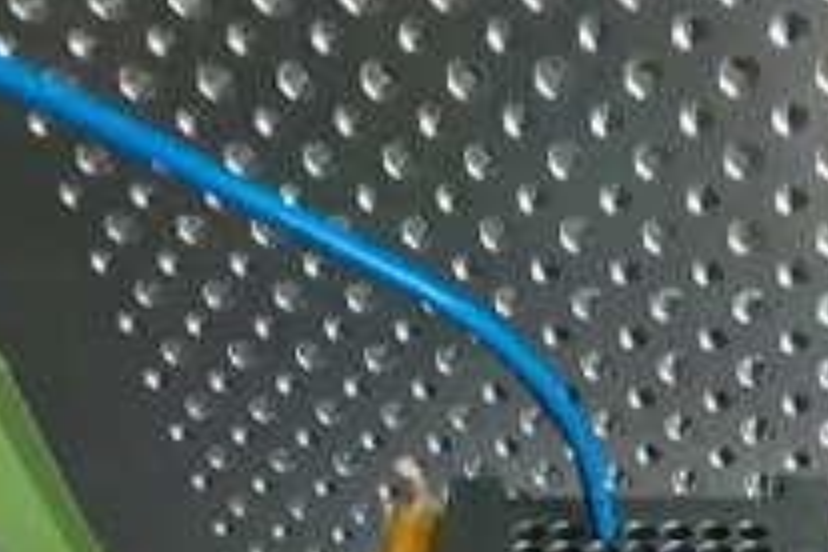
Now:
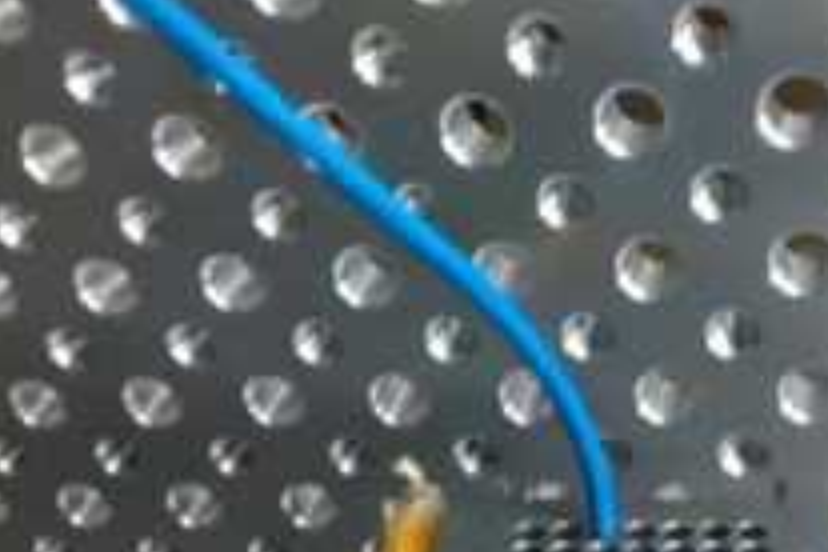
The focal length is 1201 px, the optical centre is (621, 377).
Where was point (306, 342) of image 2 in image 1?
[403, 33]
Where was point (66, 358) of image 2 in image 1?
[236, 44]
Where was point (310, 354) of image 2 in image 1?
[405, 41]
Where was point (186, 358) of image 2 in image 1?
[320, 44]
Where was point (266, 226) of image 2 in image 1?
out of view
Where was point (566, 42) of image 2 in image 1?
out of view
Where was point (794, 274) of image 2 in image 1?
out of view
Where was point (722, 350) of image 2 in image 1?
[680, 38]
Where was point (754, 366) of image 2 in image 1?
[701, 49]
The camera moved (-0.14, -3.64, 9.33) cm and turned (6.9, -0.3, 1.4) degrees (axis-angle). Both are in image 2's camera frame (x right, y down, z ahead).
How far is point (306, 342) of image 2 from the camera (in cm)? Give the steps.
In image 1: (403, 33)
Lens distortion: small
Without the rotation = (403, 33) rotated by (-6.9, 0.3, -1.4) degrees = (409, 190)
Disparity in y = 190 - 342 = -152 px
Pixels from centre = 190 - 377 = -187 px
Depth = (focal length * move down - pixels from centre * move ahead) / disparity = (1201 * (-3.64) - (-187) * 9.33) / (-152) = (-4371.64 - (-1744.71)) / (-152) = -2626.93 / (-152) = 17.3 cm
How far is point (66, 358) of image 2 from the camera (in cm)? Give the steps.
In image 1: (236, 44)
Lens distortion: small
Without the rotation = (236, 44) rotated by (-6.9, 0.3, -1.4) degrees = (246, 205)
Disparity in x = 246 - 66 = 180 px
Pixels from centre = 246 - 621 = -375 px
Depth = (focal length * move right - pixels from centre * move ahead) / disparity = (1201 * (-0.14) - (-375) * 9.33) / 180 = (-168.14 - (-3498.75)) / 180 = 3330.61 / 180 = 18.5 cm
